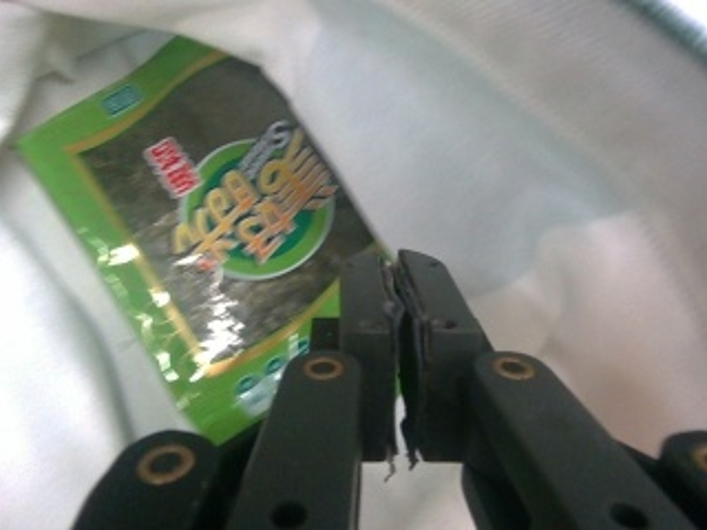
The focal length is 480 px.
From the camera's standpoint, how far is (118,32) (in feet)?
0.59

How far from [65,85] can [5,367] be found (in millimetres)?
111

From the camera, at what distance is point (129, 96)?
16.8cm

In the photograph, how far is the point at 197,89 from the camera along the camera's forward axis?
0.562 ft

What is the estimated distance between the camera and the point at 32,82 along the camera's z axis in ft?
0.55

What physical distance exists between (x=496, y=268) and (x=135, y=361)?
0.12 m

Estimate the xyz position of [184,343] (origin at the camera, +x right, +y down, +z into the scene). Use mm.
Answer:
(-52, 24, 147)

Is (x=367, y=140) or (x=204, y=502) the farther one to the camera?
(x=367, y=140)

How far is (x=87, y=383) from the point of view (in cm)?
15.2

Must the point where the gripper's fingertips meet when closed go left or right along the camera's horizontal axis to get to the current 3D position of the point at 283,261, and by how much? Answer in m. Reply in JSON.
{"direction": "left", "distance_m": 0.030}

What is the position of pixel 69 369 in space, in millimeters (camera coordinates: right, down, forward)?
(-90, 33, 150)

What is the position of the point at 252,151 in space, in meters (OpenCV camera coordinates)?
(-0.035, -0.040, 0.168)

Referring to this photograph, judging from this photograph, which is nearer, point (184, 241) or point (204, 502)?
point (204, 502)

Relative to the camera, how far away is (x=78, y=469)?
137mm

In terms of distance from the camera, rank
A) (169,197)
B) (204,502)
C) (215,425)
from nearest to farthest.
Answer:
(204,502) < (215,425) < (169,197)

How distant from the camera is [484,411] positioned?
6.6cm

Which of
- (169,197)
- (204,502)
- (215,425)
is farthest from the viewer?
(169,197)

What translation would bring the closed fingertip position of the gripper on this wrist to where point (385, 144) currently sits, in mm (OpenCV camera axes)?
(2, -43, 33)

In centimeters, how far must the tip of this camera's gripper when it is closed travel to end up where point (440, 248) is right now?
3.7

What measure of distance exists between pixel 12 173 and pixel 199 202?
0.251ft

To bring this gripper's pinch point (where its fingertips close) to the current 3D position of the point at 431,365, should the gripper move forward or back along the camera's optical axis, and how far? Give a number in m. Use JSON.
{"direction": "back", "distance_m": 0.036}

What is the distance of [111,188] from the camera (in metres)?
0.16

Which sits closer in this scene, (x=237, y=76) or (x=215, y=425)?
(x=215, y=425)

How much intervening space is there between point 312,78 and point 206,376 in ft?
0.33

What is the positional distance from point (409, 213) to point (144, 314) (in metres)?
0.09

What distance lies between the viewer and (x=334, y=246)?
159mm
